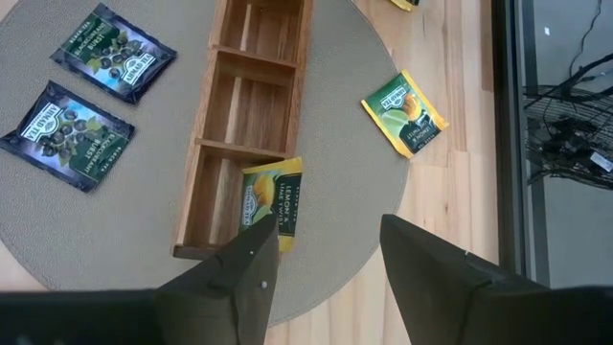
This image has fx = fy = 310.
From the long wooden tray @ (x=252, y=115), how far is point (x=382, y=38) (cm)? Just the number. 17.1
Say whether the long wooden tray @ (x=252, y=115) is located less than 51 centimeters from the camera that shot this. yep
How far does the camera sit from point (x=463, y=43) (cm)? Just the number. 36.2
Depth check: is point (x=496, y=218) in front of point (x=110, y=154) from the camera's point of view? nope
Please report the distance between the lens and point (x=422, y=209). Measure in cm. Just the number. 31.7
